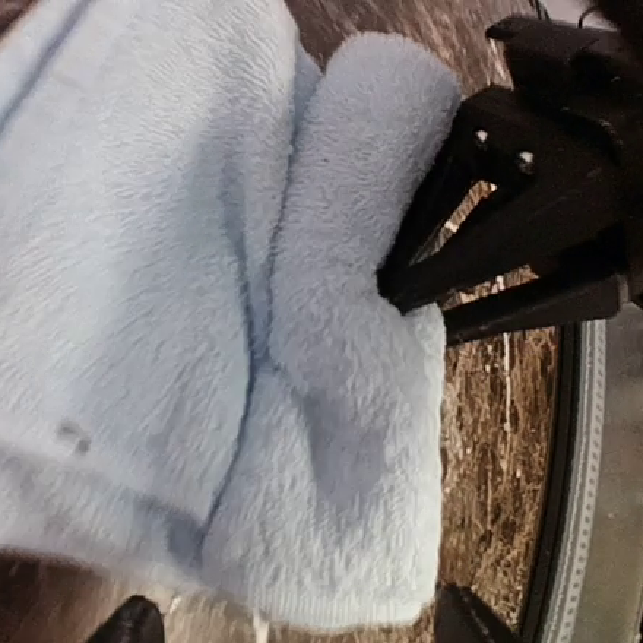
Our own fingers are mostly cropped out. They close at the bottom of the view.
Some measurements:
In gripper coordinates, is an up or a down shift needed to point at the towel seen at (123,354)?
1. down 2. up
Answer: 2
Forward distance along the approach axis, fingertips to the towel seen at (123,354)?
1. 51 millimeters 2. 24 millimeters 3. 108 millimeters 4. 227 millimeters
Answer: 1
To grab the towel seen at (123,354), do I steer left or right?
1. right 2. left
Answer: 2
